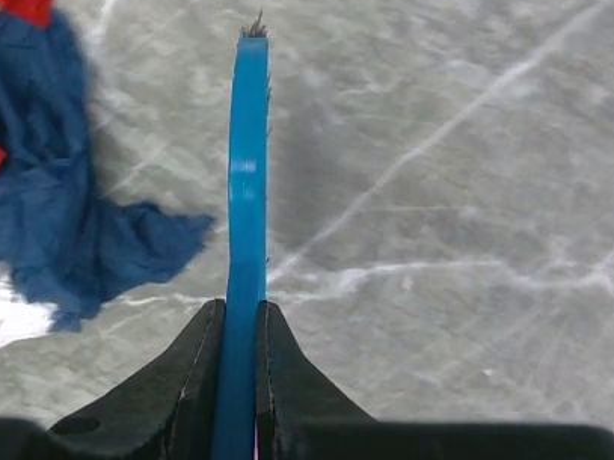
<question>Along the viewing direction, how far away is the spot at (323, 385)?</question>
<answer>9.3 centimeters</answer>
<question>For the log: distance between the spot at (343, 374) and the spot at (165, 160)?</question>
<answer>14.2 centimeters</answer>
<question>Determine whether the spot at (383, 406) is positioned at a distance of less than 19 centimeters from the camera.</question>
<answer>no</answer>
